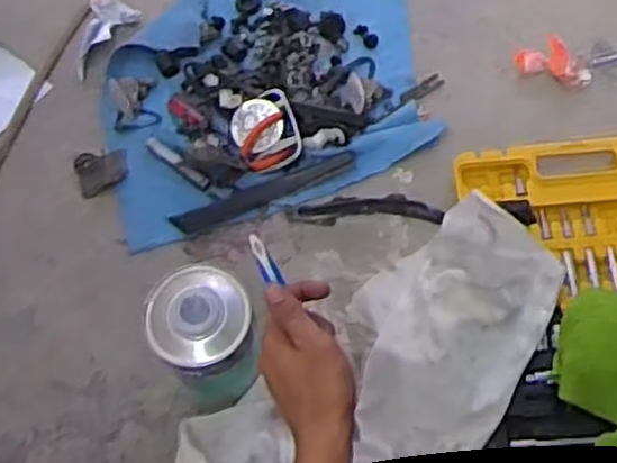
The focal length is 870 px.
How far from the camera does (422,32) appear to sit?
3.690 feet

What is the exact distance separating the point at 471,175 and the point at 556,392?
0.263 metres

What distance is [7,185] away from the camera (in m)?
1.068

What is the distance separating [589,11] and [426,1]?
0.206 m

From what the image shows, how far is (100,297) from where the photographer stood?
974 mm

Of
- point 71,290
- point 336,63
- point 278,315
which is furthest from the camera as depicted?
point 336,63

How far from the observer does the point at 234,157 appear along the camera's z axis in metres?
1.037

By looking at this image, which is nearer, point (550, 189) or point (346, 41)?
point (550, 189)

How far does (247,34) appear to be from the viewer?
1.131 metres

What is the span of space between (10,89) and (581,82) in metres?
0.714

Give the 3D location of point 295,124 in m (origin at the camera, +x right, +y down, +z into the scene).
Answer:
(-0.016, -0.128, 1.040)

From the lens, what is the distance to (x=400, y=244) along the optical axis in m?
0.997

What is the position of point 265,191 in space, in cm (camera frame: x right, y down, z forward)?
(-5.0, -4.7, 102.7)

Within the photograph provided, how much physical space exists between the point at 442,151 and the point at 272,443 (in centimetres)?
40.4

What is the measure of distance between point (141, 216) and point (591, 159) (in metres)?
0.537

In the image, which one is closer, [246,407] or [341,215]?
[246,407]

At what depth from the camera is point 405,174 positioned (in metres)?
1.036

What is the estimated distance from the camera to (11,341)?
990mm

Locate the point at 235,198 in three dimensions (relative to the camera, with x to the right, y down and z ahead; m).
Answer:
(-0.085, -0.038, 1.013)

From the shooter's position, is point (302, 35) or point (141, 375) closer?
point (141, 375)

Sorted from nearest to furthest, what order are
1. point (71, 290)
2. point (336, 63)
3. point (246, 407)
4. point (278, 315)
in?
point (278, 315), point (246, 407), point (71, 290), point (336, 63)

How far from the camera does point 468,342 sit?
88.2 centimetres

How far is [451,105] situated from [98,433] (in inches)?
21.98
